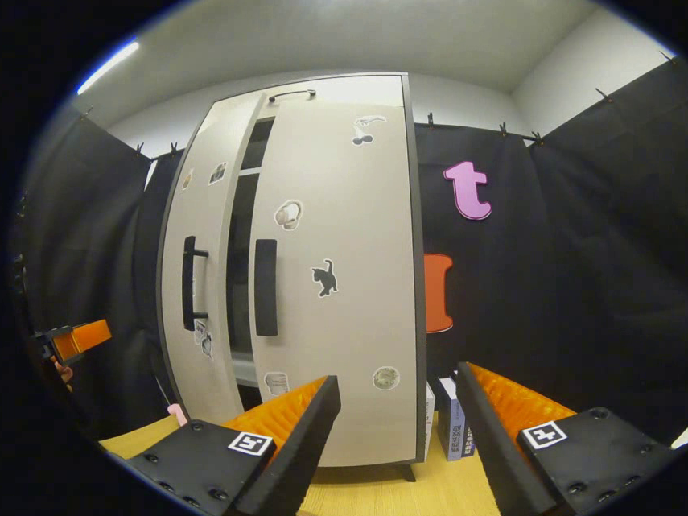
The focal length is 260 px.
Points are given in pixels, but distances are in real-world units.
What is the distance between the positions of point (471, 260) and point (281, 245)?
0.703 m

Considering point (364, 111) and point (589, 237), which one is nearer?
point (364, 111)

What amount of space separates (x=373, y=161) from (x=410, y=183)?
0.083 m

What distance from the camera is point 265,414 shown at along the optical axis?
0.310ft

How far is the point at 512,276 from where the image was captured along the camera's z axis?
2.662 ft

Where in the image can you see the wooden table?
(389,506)

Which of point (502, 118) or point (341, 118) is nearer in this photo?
point (341, 118)

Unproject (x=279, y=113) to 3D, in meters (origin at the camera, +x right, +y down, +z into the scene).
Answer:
(-0.163, -0.369, 0.492)

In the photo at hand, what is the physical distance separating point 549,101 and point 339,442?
7.778ft

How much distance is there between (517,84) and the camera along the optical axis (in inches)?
54.20

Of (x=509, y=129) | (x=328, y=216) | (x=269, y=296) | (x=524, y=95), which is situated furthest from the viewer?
(x=524, y=95)

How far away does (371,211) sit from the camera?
1.349ft

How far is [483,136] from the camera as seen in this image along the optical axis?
3.170 feet

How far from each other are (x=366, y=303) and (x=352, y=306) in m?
0.021

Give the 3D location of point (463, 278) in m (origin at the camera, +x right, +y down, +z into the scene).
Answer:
(0.417, 0.080, 0.834)

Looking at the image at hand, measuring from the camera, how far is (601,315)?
553 millimetres

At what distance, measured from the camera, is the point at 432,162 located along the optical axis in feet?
3.078

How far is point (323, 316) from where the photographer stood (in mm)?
386
